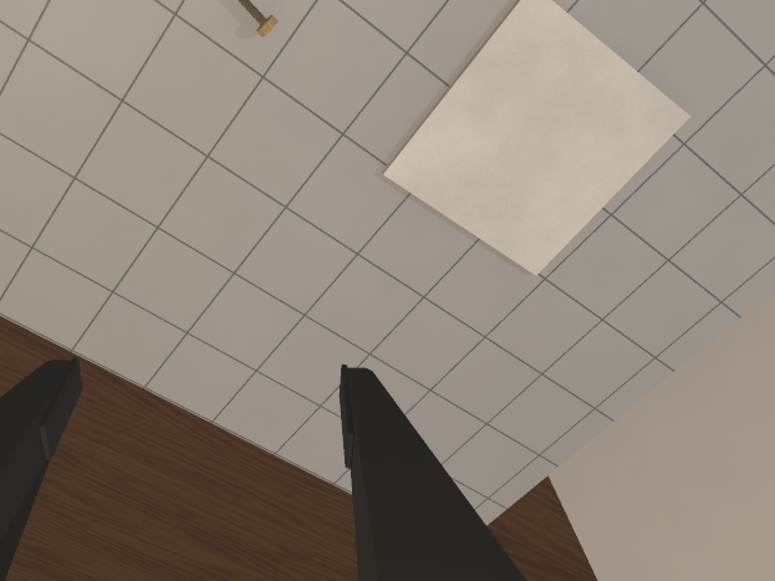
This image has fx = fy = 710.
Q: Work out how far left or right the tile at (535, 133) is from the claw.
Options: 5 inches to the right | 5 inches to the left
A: 5 inches to the right
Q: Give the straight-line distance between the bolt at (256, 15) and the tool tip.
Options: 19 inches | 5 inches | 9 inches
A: 9 inches
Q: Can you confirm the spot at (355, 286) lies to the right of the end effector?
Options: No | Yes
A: Yes
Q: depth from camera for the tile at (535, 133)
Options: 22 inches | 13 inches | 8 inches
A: 13 inches
